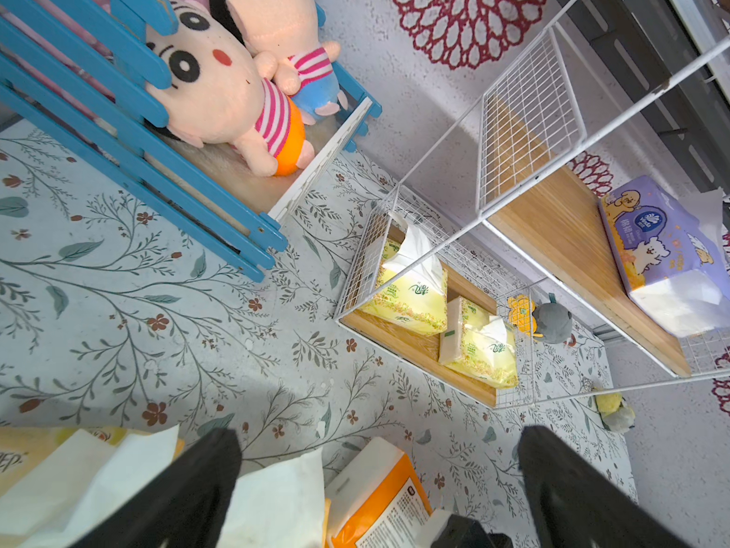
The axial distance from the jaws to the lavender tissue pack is 19 cm.
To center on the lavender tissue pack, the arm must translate right.
